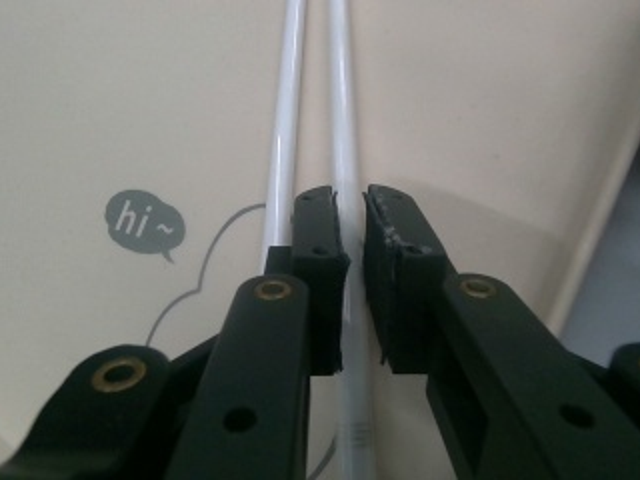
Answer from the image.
[INFO] the point at (115, 193) vs the point at (399, 297) nearer: point at (399, 297)
[INFO] the point at (325, 247) observed depth (centimeters): 8.3
[INFO] range to the point at (305, 99) (centimeters): 12.4
[INFO] depth of the point at (377, 155) (centimeters): 11.1
